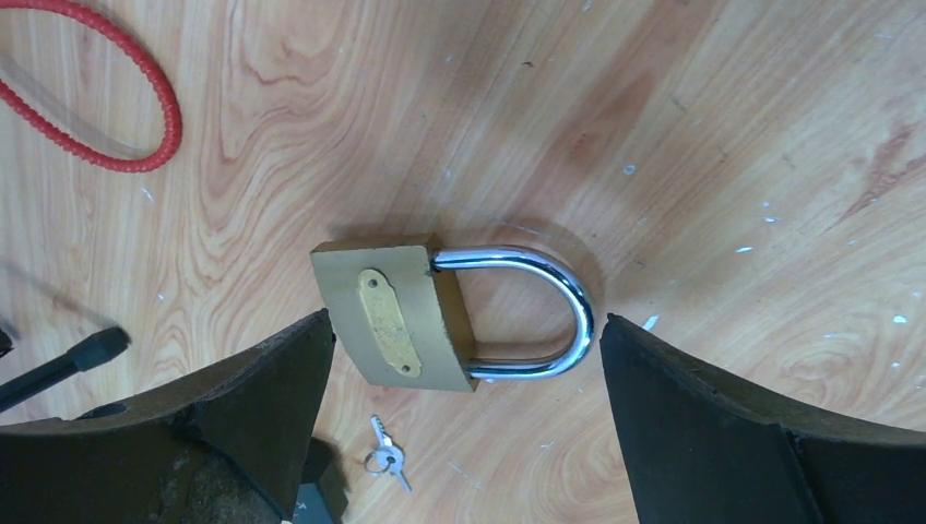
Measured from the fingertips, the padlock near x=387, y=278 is 0.035m away.
